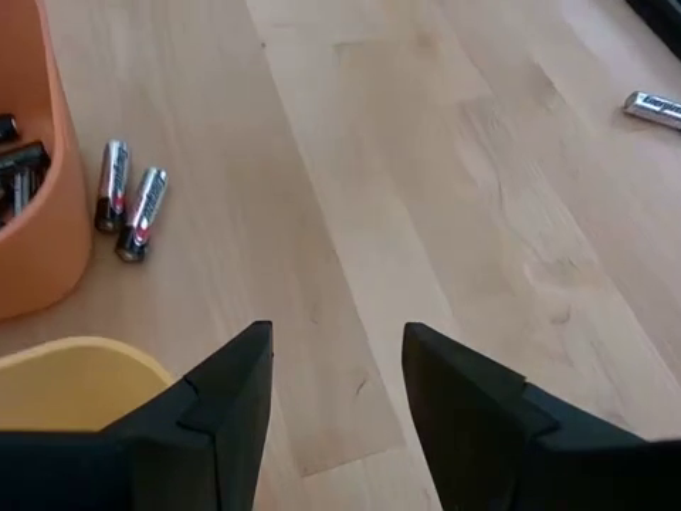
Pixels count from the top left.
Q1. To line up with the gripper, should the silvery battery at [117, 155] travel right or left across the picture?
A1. right

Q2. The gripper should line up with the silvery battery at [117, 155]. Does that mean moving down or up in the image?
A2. up

